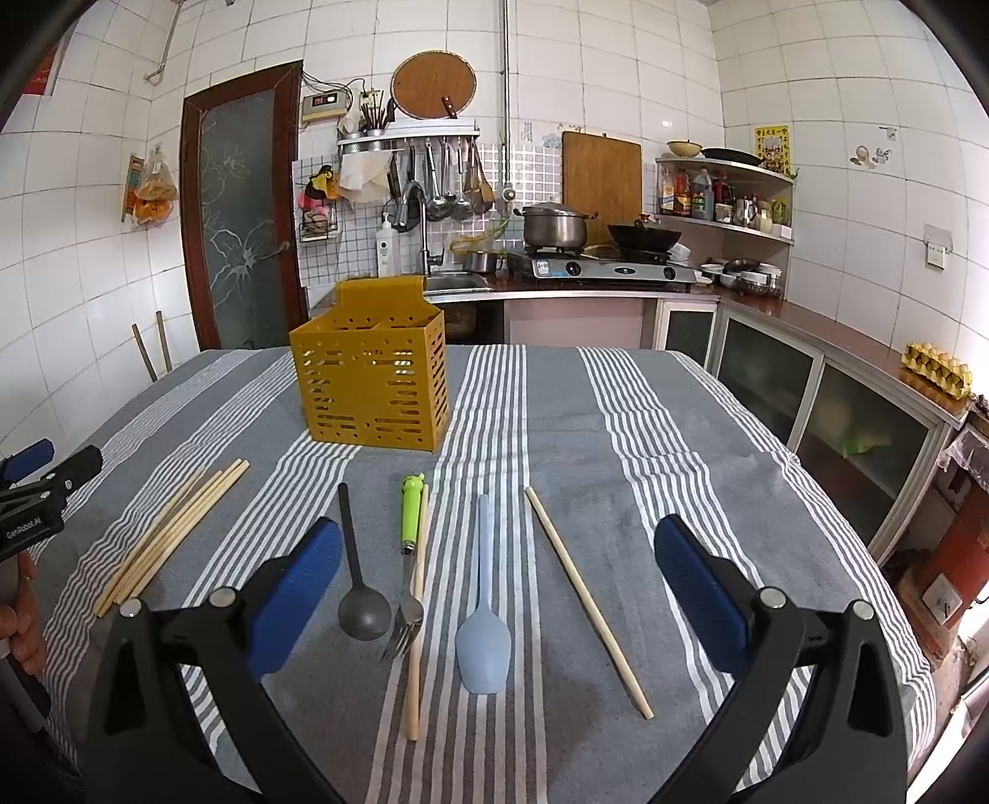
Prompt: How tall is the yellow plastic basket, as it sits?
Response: roughly 5.9 in

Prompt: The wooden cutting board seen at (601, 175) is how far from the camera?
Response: roughly 59.8 in

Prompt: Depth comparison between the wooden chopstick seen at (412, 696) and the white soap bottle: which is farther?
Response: the white soap bottle

